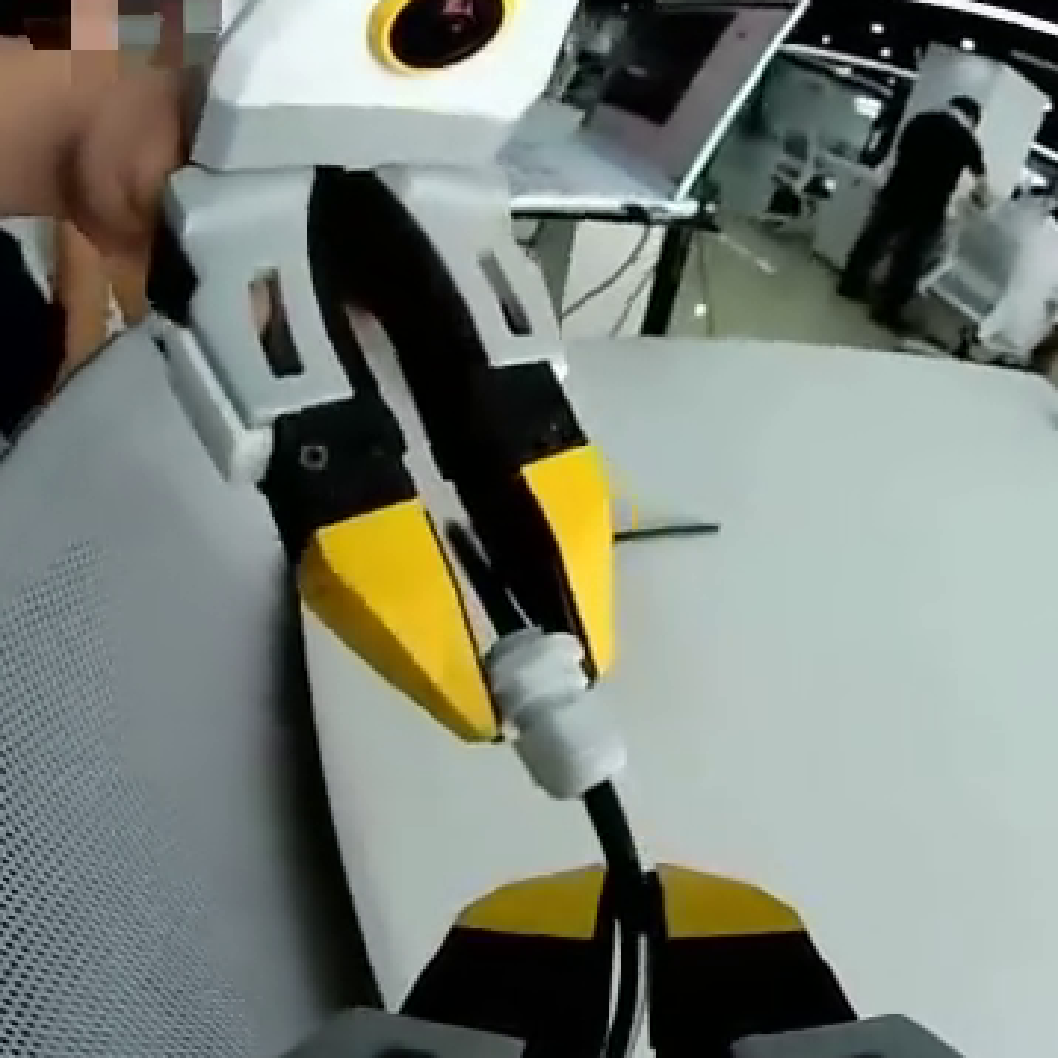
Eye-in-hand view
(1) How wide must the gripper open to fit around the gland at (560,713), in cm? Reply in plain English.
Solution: A grasp on the gland at (560,713) requires a jaw opening of about 1.9 centimeters.
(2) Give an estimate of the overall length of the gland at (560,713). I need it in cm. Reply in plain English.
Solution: Based on the photo, the length of the gland at (560,713) is estimated at 3.2 centimeters.
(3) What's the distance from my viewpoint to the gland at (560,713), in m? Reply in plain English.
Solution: The camera sees the gland at (560,713) at a depth of 0.113 meters.
